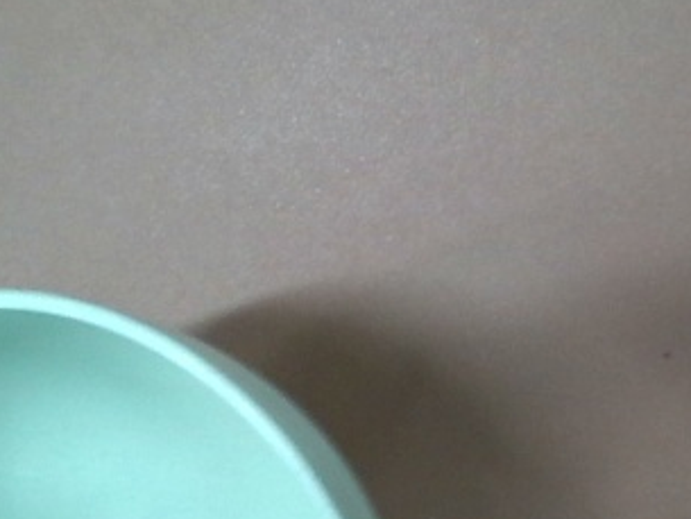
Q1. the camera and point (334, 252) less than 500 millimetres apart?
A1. yes

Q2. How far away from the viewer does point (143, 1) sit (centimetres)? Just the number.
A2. 22.2

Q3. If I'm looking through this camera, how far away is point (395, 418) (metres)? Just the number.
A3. 0.209

